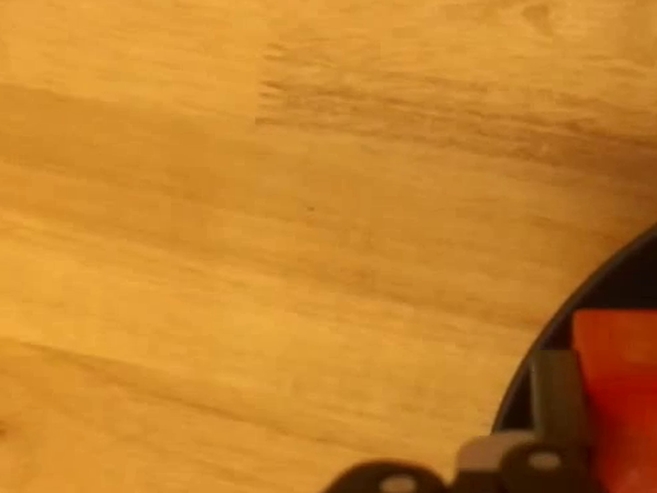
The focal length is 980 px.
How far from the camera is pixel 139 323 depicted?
1.000 feet

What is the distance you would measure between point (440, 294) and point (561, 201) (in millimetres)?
44

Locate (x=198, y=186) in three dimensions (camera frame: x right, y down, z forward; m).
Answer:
(-0.035, -0.017, 0.287)

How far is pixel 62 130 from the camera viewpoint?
294 mm

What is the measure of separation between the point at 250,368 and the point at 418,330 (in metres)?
0.053

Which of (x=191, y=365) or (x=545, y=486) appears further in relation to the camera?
(x=191, y=365)

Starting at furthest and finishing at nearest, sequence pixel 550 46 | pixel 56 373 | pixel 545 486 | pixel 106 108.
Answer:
1. pixel 56 373
2. pixel 106 108
3. pixel 550 46
4. pixel 545 486

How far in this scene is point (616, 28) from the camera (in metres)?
0.242

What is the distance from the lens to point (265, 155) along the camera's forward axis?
0.279 meters

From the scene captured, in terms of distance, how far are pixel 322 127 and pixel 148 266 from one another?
0.068 metres

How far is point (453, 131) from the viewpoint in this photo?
0.261m

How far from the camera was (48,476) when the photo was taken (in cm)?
33.0

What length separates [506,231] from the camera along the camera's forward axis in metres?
0.264

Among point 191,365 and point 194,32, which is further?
point 191,365

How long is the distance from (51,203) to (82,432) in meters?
0.073

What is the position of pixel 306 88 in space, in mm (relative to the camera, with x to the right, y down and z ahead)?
(-5, -42, 270)

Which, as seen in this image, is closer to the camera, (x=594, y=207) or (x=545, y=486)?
(x=545, y=486)

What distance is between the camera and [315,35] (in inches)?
10.44

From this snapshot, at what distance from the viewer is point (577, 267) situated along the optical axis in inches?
10.28

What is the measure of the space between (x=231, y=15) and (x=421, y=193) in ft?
0.222

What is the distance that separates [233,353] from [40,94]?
3.51 inches

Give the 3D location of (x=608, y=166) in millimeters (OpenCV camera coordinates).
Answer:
(73, -21, 251)

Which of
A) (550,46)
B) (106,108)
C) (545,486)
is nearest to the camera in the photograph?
(545,486)
